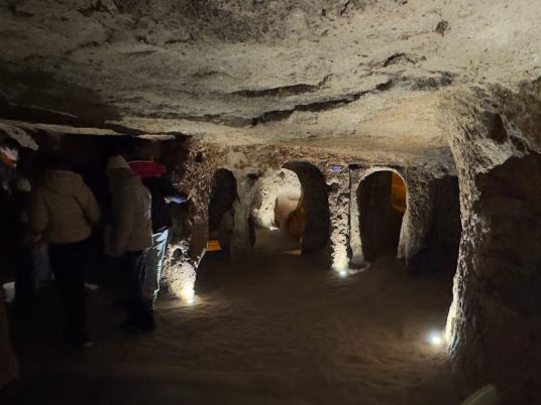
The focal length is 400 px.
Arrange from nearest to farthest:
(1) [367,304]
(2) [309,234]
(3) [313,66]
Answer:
1. (3) [313,66]
2. (1) [367,304]
3. (2) [309,234]

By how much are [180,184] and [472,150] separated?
383cm

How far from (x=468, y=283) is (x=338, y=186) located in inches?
185

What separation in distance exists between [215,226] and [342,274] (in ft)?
10.0

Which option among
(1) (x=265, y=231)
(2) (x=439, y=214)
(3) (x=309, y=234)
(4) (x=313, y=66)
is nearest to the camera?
(4) (x=313, y=66)

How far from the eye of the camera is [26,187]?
4332 mm

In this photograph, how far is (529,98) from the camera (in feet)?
7.55

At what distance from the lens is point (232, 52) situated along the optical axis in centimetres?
216

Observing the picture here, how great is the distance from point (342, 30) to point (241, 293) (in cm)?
502

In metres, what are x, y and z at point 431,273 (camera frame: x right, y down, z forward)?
(2.84, 1.24, 6.56)

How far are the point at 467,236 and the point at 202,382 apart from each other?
2.58 m

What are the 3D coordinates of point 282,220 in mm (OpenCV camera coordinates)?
(480, 596, 13088)

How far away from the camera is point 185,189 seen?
578 centimetres

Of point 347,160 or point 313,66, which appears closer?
point 313,66

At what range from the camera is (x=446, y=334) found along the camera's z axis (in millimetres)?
3791

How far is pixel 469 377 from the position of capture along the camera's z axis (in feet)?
9.49

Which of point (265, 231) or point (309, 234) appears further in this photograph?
point (265, 231)

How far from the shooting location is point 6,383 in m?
3.01

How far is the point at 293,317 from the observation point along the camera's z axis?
4.96 meters

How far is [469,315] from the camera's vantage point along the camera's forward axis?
312 cm

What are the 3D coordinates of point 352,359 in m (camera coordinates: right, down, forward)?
(0.81, 1.53, 3.70)

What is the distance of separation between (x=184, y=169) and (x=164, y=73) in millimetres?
3107

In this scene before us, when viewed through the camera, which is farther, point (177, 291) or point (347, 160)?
point (347, 160)
